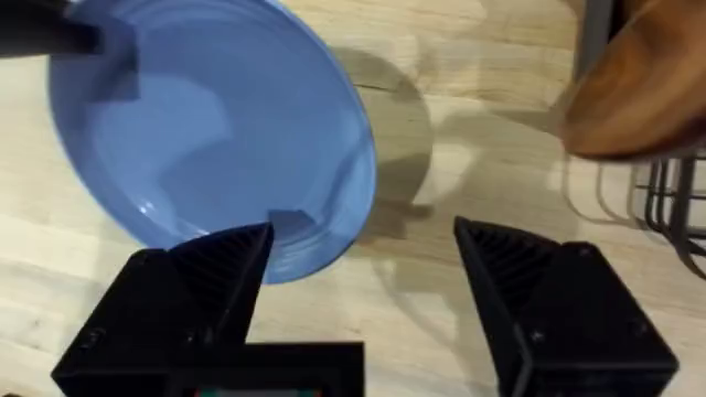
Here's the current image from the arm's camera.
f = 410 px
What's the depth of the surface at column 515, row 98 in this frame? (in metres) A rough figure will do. The range from the camera to the surface at column 515, row 98 is 0.31 metres.
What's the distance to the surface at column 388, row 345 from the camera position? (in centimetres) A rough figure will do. The surface at column 388, row 345 sits 35 centimetres from the camera.
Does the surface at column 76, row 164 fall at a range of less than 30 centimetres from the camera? Yep
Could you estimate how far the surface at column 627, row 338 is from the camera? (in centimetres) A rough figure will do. The distance from the camera to the surface at column 627, row 338 is 11 centimetres.
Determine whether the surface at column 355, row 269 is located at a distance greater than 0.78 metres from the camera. Nope
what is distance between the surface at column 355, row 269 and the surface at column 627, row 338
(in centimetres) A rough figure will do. Taking depth into account, the surface at column 355, row 269 and the surface at column 627, row 338 are 25 centimetres apart.
